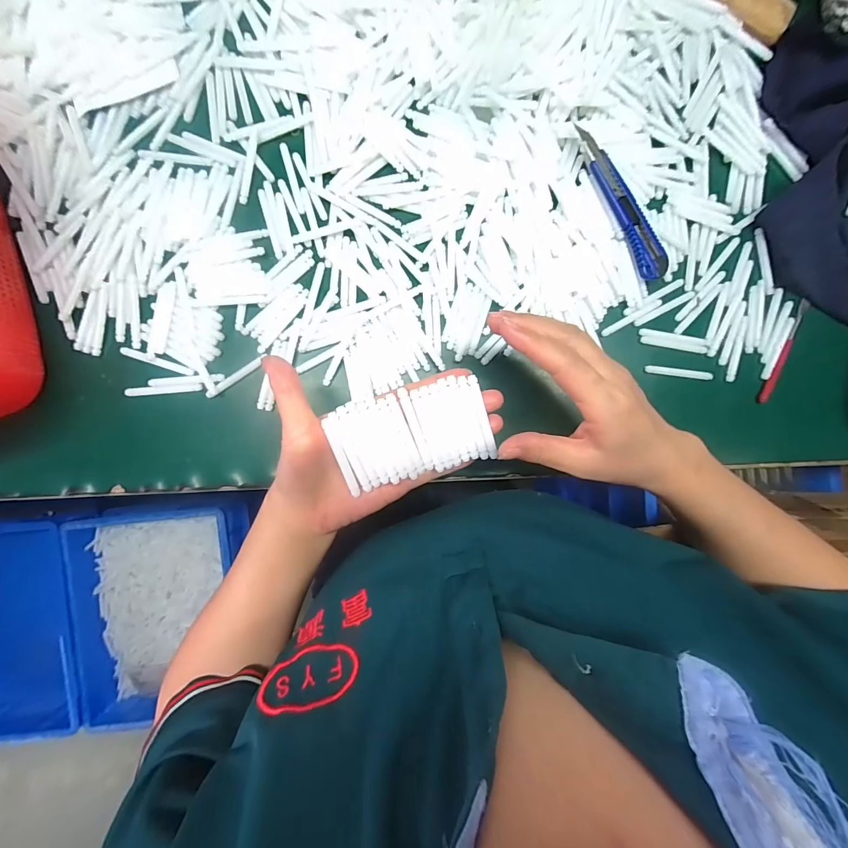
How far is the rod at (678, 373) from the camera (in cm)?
34.5
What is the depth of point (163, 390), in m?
0.317
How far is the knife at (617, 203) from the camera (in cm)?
32.9
